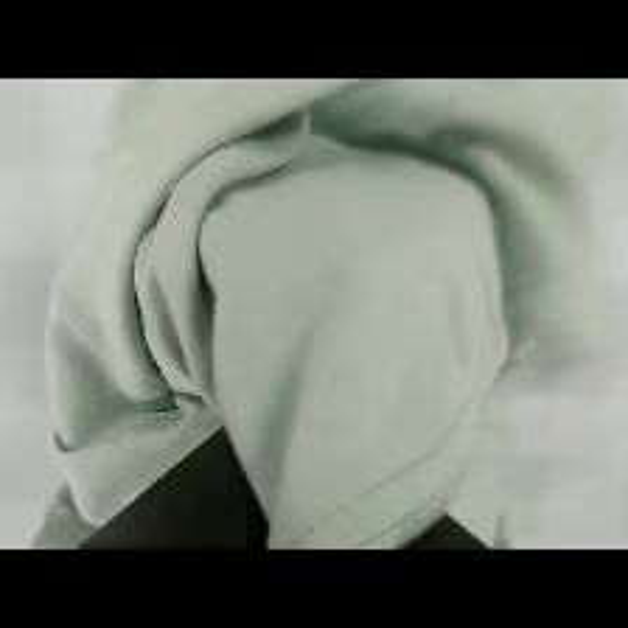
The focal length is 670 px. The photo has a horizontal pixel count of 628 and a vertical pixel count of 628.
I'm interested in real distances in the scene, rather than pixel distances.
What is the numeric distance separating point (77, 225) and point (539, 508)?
0.247m

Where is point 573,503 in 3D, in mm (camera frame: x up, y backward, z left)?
(-83, -311, -129)

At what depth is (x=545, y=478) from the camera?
12.16 inches

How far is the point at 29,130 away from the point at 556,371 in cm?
25.4

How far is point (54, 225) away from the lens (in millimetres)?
300

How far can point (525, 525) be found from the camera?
314 mm

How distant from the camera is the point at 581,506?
0.311 metres

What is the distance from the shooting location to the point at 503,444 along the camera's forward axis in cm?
30.6

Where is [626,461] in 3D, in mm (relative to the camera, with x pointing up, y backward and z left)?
(-61, -303, -150)

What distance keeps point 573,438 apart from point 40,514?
25.8 cm

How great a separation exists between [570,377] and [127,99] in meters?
0.226

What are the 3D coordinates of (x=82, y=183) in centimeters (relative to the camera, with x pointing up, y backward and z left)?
(6.1, -29.2, 9.1)

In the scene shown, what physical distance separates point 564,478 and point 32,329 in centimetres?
25.7

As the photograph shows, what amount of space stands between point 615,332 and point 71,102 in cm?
25.0

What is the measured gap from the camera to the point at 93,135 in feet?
0.934

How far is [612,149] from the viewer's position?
0.257m

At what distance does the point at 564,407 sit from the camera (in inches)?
11.79

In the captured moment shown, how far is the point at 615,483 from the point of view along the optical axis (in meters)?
0.306
